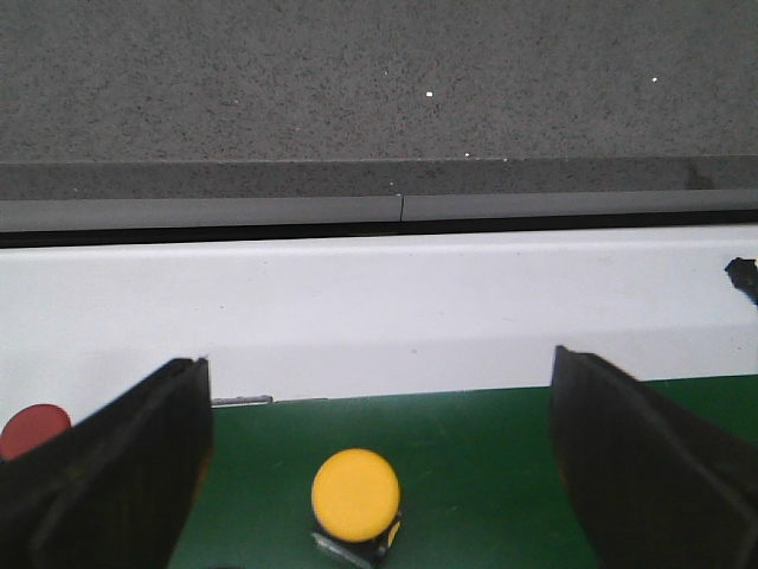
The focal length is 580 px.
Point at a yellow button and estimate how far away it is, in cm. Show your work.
Position in the image: (357, 486)
Opposite edges: (312, 494), (399, 494)
Apparent size = 399 - 312 = 87 px
Actual size ≈ 3.9 cm
Depth = focal length * actual size / apparent size = 580 * 3.9 / 87 = 26.0 cm
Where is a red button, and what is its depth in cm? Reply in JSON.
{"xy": [43, 421], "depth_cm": 33.4}
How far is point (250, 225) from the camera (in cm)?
52.0
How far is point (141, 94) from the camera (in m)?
0.481
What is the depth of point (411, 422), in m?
0.345
